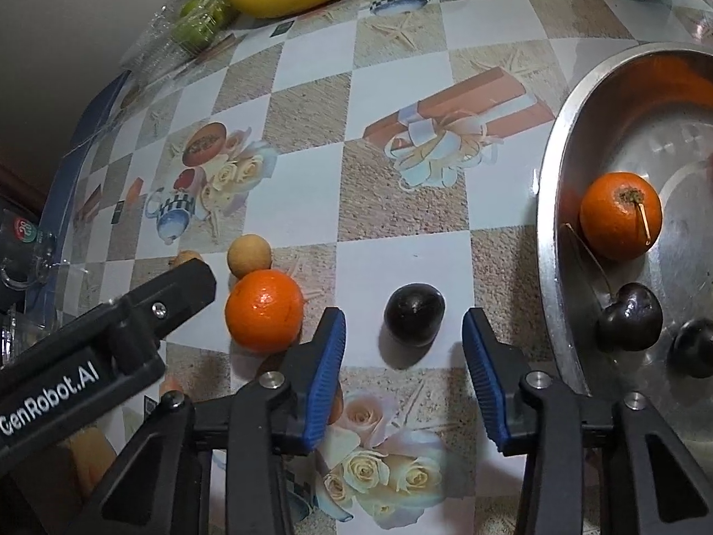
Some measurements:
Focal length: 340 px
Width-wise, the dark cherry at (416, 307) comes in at 2.3cm.
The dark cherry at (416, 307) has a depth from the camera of 12.6cm.
